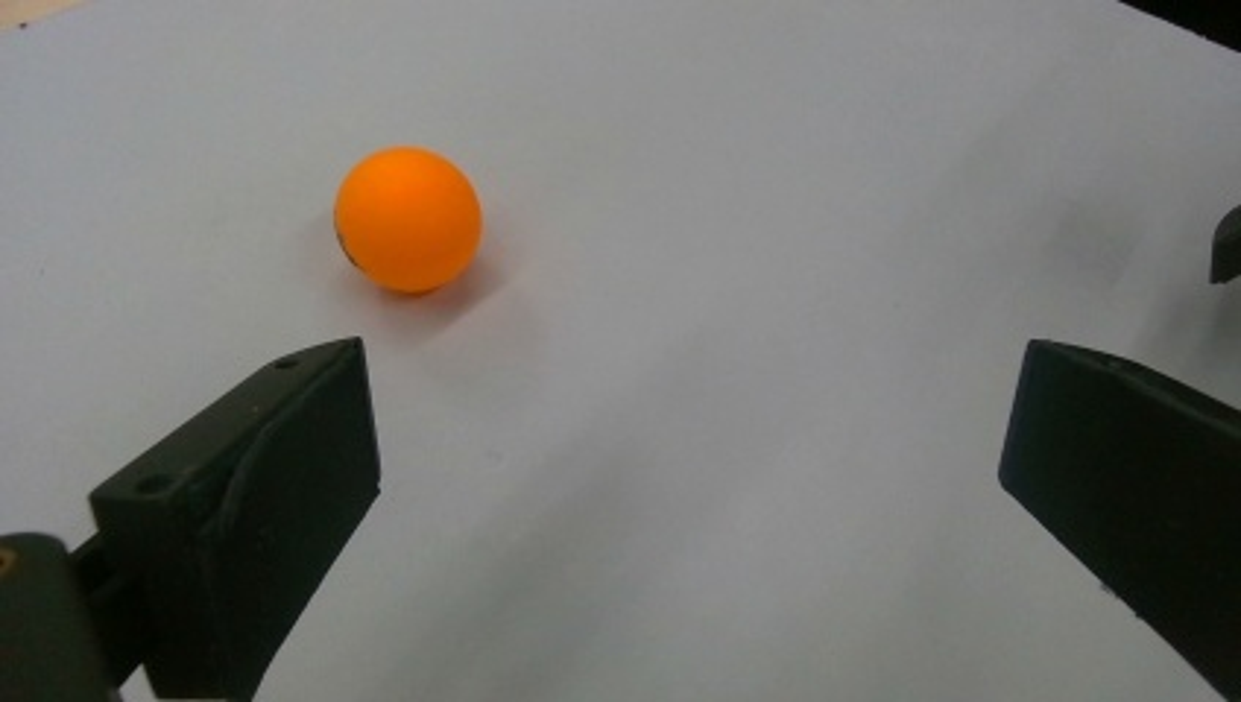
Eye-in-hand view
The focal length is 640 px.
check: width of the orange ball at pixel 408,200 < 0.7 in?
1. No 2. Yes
1
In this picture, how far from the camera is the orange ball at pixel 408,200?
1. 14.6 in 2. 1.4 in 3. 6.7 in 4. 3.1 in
3
